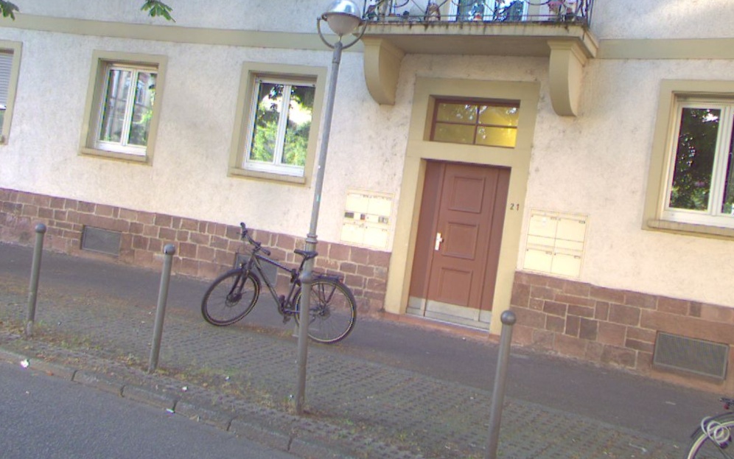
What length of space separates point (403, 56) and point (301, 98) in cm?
368

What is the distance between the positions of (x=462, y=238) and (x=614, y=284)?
221 centimetres

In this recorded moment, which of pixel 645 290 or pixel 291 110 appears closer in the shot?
pixel 645 290

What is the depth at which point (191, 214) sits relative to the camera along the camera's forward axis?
39.1 feet

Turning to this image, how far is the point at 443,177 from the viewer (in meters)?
10.6

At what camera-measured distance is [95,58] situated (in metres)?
12.6

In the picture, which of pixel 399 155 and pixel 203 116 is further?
pixel 203 116

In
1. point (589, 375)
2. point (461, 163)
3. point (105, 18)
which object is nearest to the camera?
point (589, 375)

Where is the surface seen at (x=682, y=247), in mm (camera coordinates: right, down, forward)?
(3783, 207, 8809)

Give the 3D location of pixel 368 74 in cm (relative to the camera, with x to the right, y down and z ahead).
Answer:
(2, -209, 1016)

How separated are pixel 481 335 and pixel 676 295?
2.52 metres

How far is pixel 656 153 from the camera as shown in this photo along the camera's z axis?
900 cm

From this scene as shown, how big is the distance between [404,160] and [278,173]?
220cm

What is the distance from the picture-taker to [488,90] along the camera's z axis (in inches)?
397

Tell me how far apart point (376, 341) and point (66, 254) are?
660 centimetres

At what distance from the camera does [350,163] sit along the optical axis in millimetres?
10944

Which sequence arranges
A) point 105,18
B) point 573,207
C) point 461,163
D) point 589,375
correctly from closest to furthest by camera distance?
point 589,375
point 573,207
point 461,163
point 105,18

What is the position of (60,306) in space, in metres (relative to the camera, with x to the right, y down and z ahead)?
(-3.51, 0.84, 8.28)

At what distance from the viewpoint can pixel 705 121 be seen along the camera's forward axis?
11.8 m

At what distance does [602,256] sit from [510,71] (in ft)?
8.89

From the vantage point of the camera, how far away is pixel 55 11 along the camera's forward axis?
12.8 metres

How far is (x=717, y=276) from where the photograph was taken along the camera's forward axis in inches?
338
